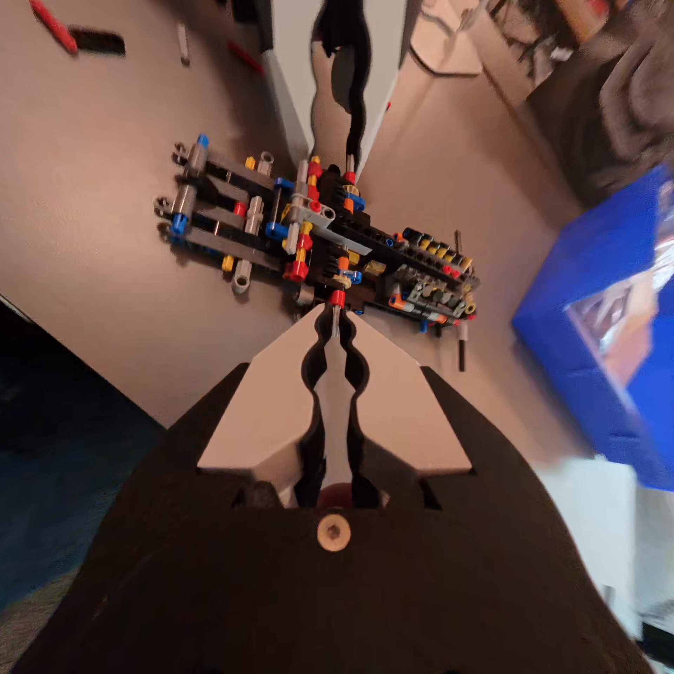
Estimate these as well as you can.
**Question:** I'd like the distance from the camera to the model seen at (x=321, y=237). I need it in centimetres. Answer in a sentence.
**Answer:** The model seen at (x=321, y=237) appears at a camera distance of 15.9 cm.

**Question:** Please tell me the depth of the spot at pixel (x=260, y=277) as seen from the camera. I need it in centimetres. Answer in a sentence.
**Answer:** The spot at pixel (x=260, y=277) lies at roughly 15.8 cm from the camera.

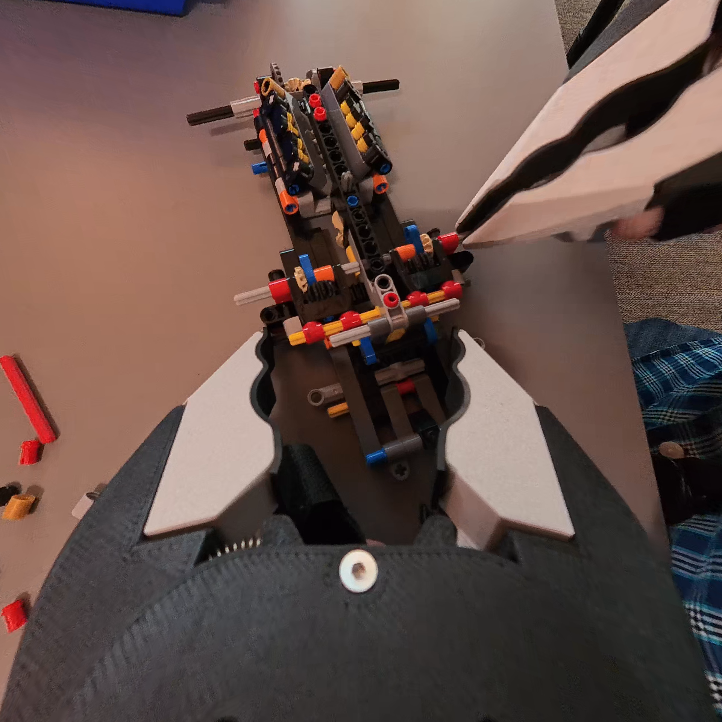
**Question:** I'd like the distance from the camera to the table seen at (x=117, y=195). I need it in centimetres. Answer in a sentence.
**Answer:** The table seen at (x=117, y=195) appears at a camera distance of 16.6 cm.

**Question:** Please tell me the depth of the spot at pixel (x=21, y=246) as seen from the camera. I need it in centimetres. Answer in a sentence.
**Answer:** The spot at pixel (x=21, y=246) lies at roughly 15.8 cm from the camera.

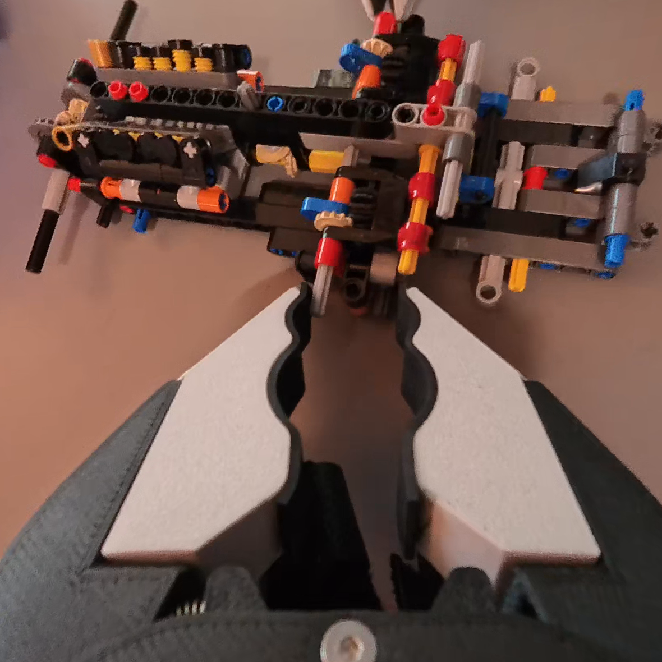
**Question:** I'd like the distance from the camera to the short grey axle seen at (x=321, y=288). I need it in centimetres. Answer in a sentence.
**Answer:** The short grey axle seen at (x=321, y=288) appears at a camera distance of 13.7 cm.

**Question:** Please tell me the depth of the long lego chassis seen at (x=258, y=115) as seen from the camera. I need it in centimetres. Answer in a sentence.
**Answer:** The long lego chassis seen at (x=258, y=115) lies at roughly 14.3 cm from the camera.

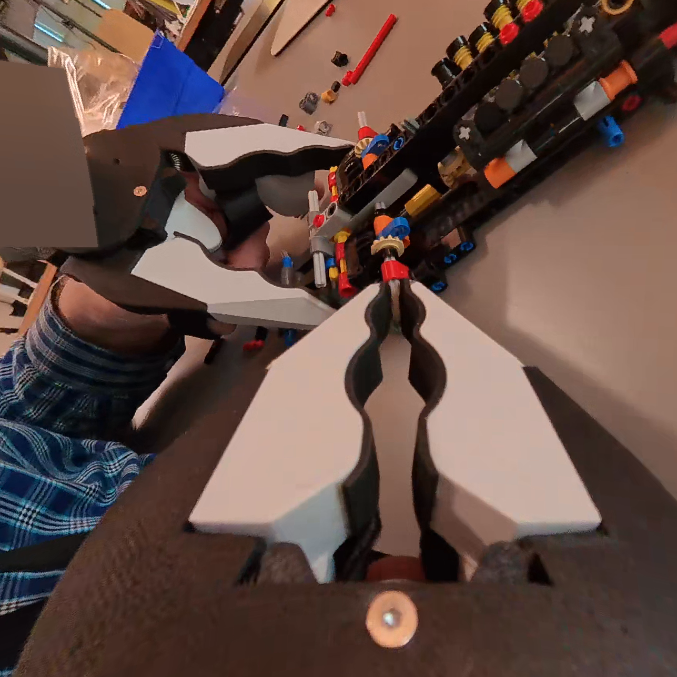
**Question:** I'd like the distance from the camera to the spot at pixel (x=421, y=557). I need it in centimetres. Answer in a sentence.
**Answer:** The spot at pixel (x=421, y=557) appears at a camera distance of 13.4 cm.

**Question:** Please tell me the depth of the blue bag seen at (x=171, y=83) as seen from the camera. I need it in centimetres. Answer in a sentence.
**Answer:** The blue bag seen at (x=171, y=83) lies at roughly 61.0 cm from the camera.

